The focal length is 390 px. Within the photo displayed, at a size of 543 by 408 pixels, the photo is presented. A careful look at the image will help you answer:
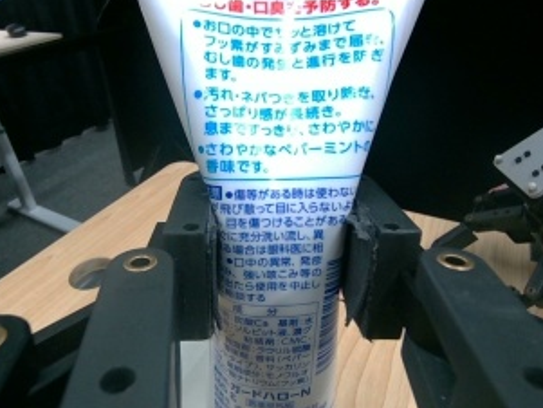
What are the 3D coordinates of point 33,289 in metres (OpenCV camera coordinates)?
(-0.242, 0.087, 0.380)

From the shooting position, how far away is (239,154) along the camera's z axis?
0.279 feet

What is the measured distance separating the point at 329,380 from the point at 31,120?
2.317 meters

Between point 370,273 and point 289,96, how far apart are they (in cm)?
4.1

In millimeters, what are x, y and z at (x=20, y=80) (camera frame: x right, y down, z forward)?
(-1262, -623, 1881)

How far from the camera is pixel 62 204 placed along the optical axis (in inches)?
64.23

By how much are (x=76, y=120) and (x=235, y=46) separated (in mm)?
2446

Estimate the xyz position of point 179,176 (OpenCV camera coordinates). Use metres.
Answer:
(-0.134, -0.041, 0.562)

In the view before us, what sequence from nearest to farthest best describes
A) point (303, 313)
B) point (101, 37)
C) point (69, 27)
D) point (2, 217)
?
point (303, 313) → point (101, 37) → point (2, 217) → point (69, 27)

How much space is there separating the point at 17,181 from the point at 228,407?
1.700 meters

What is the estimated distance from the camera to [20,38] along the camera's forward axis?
3.706 feet

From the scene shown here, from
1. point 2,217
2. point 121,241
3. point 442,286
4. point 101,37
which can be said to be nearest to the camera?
point 442,286

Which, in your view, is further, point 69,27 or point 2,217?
point 69,27

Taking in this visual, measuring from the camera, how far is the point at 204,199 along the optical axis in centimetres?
9.2

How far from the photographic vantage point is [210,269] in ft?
0.266

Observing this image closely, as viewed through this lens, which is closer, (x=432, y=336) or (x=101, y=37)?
(x=432, y=336)

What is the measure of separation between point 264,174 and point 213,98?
0.76 inches

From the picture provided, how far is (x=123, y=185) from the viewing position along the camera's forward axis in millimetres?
1765

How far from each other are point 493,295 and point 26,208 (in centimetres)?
180.3

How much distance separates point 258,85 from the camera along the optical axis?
0.082m

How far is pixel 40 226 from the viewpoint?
4.962 feet

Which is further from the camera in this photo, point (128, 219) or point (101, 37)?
point (101, 37)

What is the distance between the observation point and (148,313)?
2.37 inches
